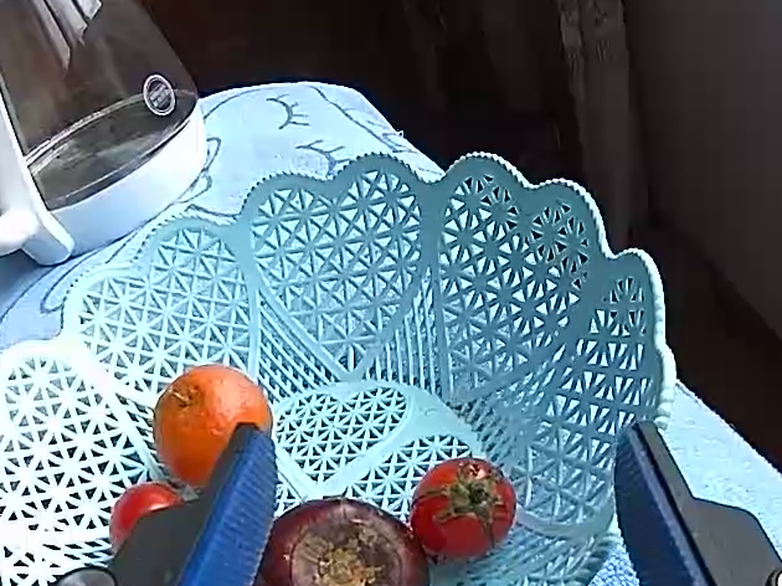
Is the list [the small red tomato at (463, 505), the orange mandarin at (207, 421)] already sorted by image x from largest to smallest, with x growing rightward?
yes
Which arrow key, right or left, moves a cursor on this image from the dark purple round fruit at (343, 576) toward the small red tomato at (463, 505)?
right
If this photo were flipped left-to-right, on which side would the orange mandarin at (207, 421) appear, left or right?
right
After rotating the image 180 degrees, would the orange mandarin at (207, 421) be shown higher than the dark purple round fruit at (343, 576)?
no
